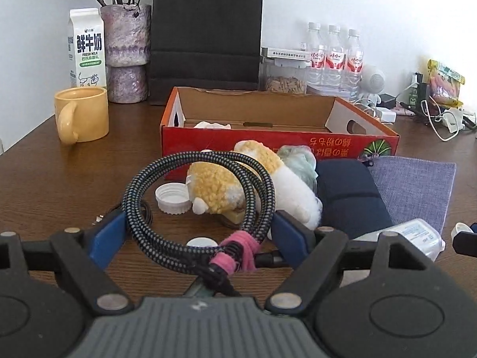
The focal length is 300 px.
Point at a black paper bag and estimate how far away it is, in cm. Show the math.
Pixel: (207, 14)
Endpoints: (151, 35), (260, 40)
Size in pixels = sqrt((260 - 151)**2 + (40 - 35)**2) = 109 px
True size ~ 25.2 cm
Depth = focal length * true size / size in pixels = 300 * 25.2 / 109 = 69.4 cm
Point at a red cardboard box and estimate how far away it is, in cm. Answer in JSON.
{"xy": [324, 123], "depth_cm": 57.8}
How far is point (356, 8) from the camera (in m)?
0.710
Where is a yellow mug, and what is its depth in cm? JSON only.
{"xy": [81, 112], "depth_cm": 45.5}
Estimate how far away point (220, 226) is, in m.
0.290
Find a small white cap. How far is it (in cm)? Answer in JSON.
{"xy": [172, 197], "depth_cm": 31.1}
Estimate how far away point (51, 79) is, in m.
0.788
